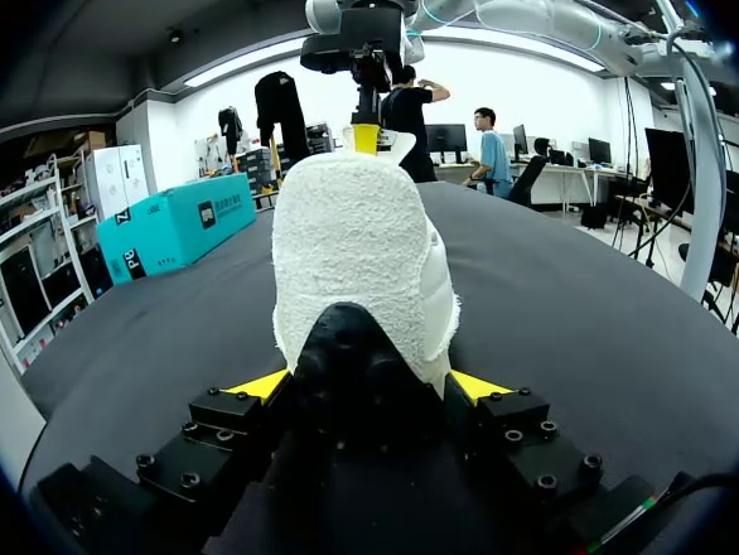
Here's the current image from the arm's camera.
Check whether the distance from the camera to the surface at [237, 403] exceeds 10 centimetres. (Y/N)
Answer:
N
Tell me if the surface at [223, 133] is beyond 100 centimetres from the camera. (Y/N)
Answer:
Y
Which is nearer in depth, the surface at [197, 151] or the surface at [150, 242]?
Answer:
surface at [150, 242]
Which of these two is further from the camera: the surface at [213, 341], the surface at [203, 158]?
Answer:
surface at [203, 158]
